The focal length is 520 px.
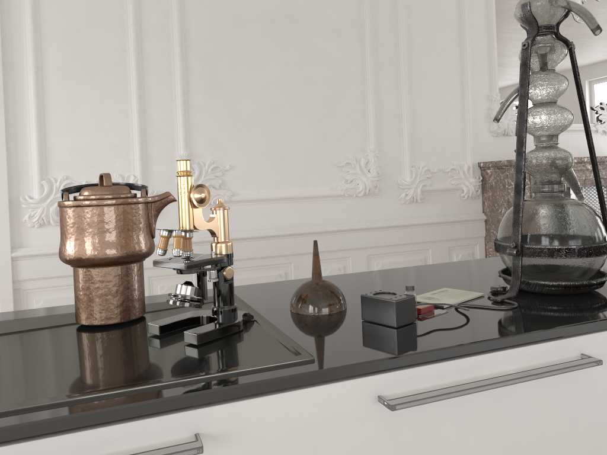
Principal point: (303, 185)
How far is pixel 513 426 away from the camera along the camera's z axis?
79 centimetres

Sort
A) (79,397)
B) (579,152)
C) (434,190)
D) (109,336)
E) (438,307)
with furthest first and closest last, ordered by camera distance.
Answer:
1. (579,152)
2. (434,190)
3. (438,307)
4. (109,336)
5. (79,397)

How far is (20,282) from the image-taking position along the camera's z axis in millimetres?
3152

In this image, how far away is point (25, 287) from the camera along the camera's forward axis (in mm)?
3161

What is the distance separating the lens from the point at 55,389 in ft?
2.20

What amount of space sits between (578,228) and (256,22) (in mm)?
3085

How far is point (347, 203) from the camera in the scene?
393 centimetres

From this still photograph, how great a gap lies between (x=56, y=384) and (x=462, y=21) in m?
4.28

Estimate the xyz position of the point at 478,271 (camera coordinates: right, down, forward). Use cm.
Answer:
(44, 22, 133)

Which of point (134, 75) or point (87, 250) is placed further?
point (134, 75)

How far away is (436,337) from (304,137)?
308 cm

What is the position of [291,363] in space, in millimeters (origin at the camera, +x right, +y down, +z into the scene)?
(-16, 240, 707)

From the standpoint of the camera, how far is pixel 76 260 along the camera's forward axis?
0.94 metres

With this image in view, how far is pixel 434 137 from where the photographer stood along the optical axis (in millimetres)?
4206

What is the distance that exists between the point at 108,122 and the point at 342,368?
119 inches

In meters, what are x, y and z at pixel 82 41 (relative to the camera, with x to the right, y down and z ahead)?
(-1.39, -0.91, 3.30)

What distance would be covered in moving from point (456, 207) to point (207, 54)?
7.52 feet

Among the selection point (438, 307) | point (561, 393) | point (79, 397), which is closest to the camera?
point (79, 397)

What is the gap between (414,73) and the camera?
415 cm

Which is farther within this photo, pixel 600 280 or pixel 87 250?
pixel 600 280

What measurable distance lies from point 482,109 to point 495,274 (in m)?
3.37

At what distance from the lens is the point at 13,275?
123 inches

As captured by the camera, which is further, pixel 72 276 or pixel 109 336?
pixel 72 276
